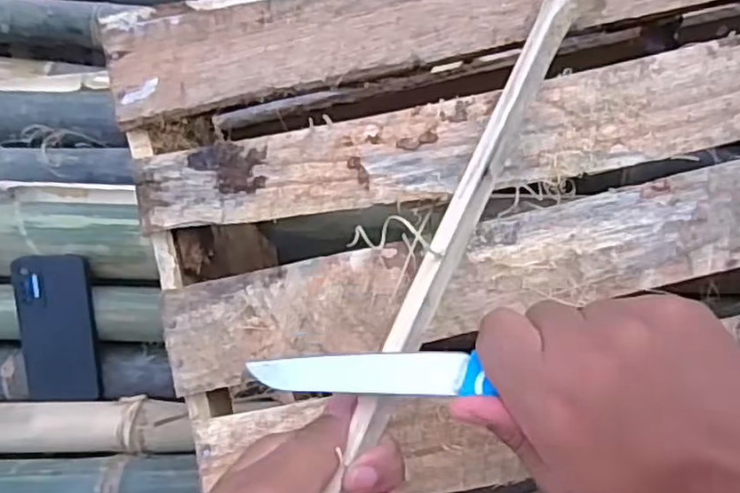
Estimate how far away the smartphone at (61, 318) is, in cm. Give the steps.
Edge pixels: (48, 255), (65, 400)
Actual size across the line of sight ≈ 15.3 cm
Apparent size = √((65 - 48)² + (400 - 255)²) = 146 px
Focal length ≈ 680 px
Depth = focal length × actual size / apparent size = 680 × 15.3 / 146 = 71.3 cm
